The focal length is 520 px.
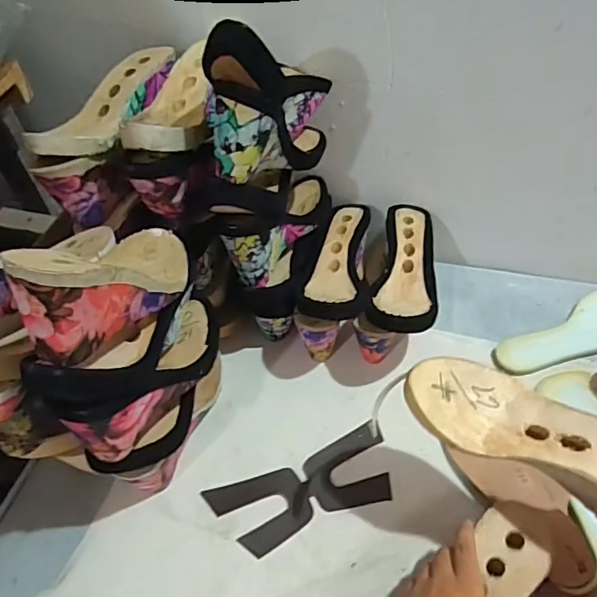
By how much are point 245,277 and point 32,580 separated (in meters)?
0.39

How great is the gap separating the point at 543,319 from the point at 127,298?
570 mm

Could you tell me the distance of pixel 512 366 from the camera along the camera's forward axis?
664 mm

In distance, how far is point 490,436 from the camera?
0.45m

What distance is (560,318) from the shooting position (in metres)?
0.72

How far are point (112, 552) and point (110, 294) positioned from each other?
1.081ft

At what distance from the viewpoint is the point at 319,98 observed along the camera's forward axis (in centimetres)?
60.1

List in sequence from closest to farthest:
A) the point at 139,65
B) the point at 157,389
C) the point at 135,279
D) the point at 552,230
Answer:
the point at 135,279 < the point at 157,389 < the point at 139,65 < the point at 552,230

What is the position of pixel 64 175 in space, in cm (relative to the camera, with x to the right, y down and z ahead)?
(-23.0, -12.0, 51.3)

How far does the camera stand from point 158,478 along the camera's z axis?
0.57 m

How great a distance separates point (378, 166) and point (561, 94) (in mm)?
230

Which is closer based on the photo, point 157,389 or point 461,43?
point 157,389

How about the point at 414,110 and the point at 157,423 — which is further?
the point at 414,110

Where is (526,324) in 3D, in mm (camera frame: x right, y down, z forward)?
(316, 36, 726)

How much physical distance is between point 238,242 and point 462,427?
29.1 cm

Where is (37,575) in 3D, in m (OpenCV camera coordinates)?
(-0.275, 0.292, 0.551)

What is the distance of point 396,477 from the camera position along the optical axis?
1.947 ft

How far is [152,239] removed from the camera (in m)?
0.54

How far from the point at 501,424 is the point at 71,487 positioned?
1.561 feet

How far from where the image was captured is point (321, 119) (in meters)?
0.67

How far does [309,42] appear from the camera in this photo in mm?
608

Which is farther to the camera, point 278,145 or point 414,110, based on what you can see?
point 414,110

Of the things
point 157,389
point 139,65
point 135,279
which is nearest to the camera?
point 135,279
